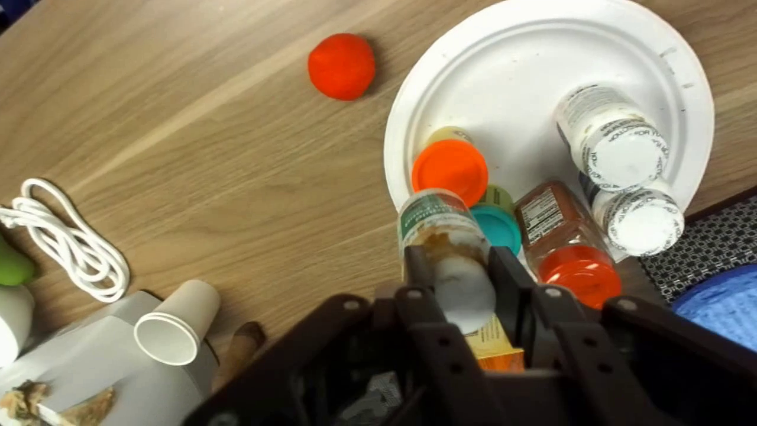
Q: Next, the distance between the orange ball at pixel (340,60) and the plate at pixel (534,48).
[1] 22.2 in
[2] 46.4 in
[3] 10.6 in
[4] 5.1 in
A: 4
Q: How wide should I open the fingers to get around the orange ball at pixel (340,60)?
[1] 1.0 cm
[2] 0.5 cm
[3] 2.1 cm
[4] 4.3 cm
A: 4
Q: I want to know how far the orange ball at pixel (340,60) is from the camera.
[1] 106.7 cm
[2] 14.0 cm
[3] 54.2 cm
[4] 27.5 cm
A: 4
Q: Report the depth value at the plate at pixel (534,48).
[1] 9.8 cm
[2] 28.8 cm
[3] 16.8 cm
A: 2
